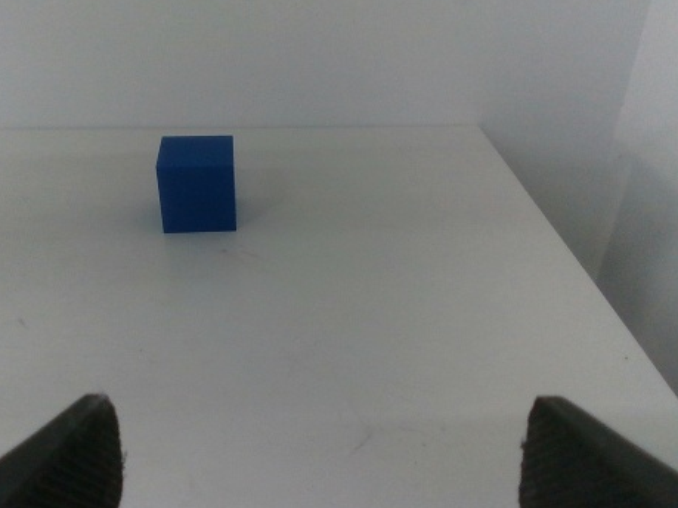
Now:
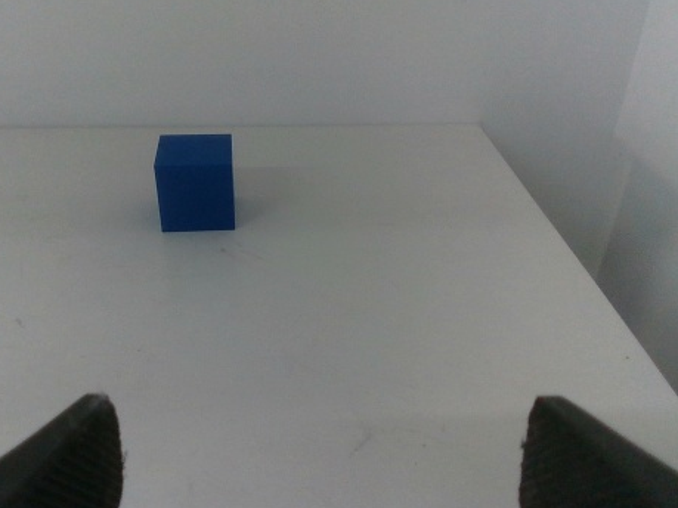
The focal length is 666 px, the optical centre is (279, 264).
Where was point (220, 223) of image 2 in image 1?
[222, 224]
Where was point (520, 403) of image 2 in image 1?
[520, 404]
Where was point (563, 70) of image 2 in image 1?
[563, 72]
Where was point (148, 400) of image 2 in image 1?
[150, 401]
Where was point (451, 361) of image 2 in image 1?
[451, 361]
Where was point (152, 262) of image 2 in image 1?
[154, 262]
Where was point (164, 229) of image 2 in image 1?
[166, 230]
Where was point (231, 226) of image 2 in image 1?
[232, 227]
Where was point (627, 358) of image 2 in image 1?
[626, 359]
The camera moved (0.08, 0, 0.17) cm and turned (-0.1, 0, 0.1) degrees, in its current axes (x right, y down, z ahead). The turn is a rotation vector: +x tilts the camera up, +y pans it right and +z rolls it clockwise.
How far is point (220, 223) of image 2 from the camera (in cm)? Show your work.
Match in image 1: (222, 224)
Lens distortion: small
Without the rotation = (222, 224) rotated by (0.1, 0, -0.1) degrees = (222, 223)
Shift in x = 222 - 220 = 2 px, too small to triangulate
Estimated depth ≈ 47.1 cm
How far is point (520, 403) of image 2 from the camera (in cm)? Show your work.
Match in image 1: (520, 404)
Lens distortion: small
Without the rotation = (520, 404) rotated by (0.1, 0, -0.1) degrees = (520, 402)
Shift in y = 402 - 403 = -1 px, too small to triangulate
Estimated depth ≈ 33.0 cm
